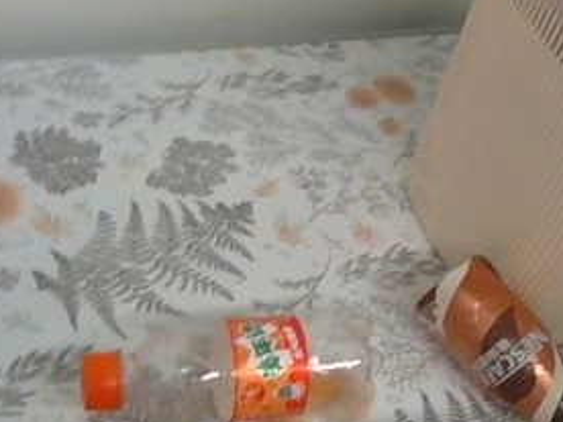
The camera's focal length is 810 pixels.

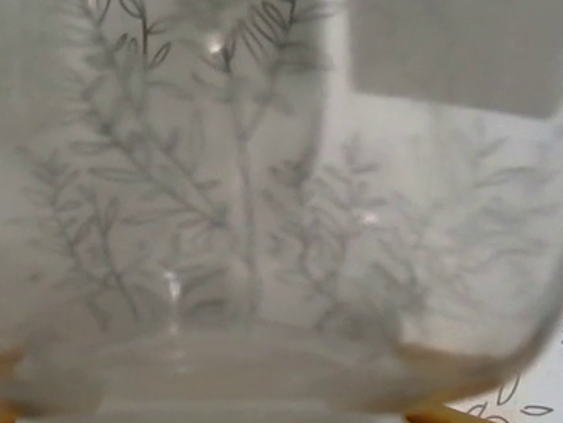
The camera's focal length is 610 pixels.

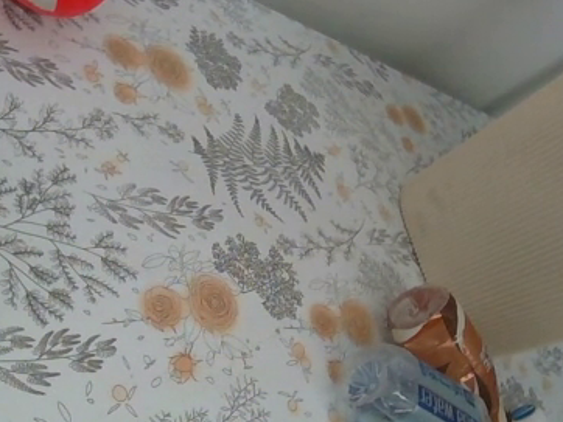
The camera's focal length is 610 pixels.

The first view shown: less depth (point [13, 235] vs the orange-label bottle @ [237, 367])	The orange-label bottle @ [237, 367]
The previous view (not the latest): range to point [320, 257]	96 millimeters
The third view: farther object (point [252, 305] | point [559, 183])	Point [559, 183]
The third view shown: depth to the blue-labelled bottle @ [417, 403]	407 millimeters
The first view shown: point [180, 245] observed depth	544 millimeters
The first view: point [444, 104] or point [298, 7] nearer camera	Point [444, 104]
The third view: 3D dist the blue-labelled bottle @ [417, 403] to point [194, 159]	231 millimeters
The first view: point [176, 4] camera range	712 millimeters
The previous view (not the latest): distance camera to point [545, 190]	99 millimeters
